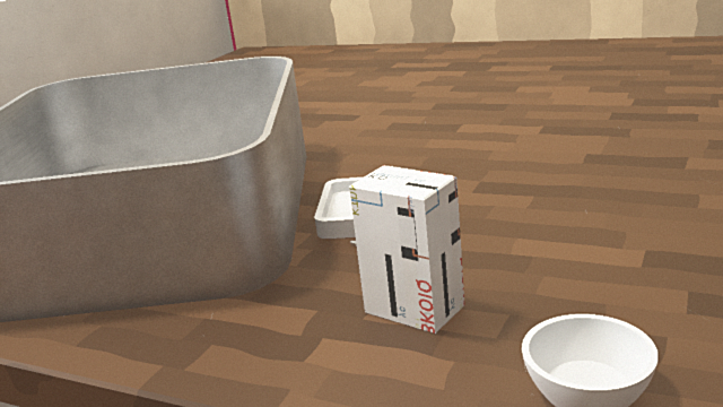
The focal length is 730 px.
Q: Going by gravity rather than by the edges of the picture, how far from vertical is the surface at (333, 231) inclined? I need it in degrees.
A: 0
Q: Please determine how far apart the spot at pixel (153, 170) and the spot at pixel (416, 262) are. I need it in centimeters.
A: 14.2
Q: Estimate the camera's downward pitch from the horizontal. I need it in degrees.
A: 23
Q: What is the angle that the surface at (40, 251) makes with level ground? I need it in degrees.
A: 90
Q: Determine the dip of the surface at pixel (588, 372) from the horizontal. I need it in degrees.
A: 0
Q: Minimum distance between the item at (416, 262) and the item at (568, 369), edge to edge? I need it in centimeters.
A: 5.0
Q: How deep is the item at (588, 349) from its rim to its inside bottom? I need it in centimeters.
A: 1.7
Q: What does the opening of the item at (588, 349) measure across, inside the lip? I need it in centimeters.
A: 4.6
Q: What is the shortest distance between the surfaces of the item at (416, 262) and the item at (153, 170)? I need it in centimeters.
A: 6.7
